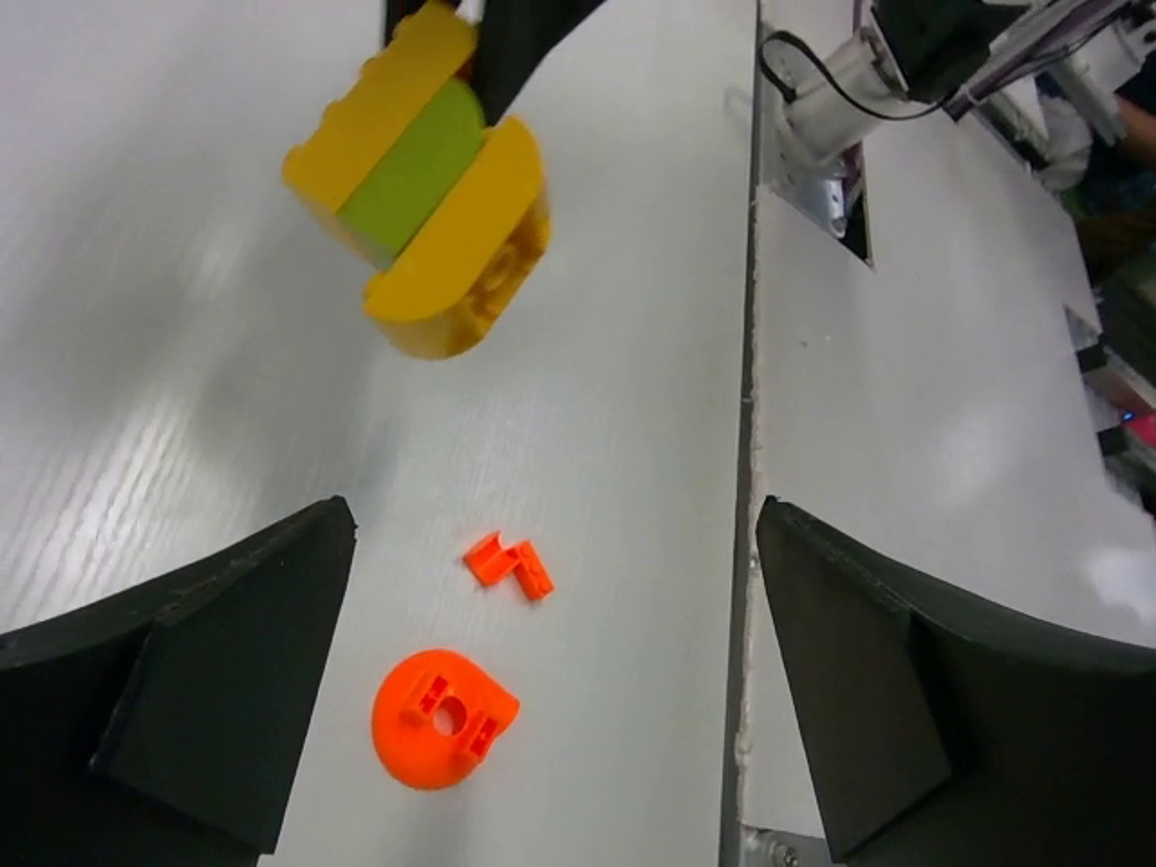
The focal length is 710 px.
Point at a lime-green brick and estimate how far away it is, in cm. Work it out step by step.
Location: (407, 185)
Edges: (362, 241), (476, 98)
Size in pixels = sqrt((476 - 362)^2 + (241 - 98)^2) = 183 px
True size: about 4.7 cm
Depth = focal length * true size / size in pixels = 710 * 4.7 / 183 = 18.2 cm
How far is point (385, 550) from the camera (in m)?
0.27
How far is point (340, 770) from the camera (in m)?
0.23
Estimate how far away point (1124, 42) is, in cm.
140.3
